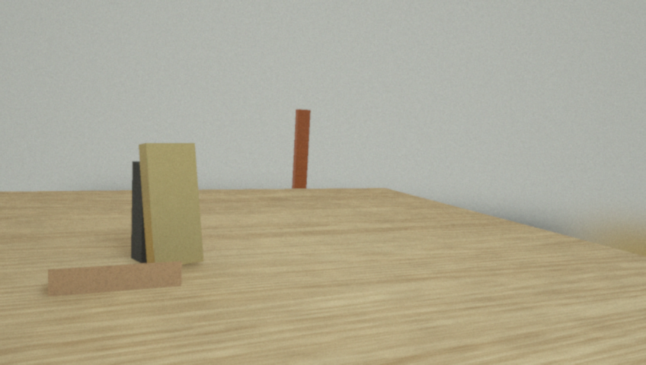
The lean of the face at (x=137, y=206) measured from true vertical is 0 degrees.
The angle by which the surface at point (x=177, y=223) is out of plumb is 11 degrees.
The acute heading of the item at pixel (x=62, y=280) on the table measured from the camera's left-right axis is 25 degrees.
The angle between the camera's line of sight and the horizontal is 7 degrees.
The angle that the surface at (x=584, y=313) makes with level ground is 0 degrees.
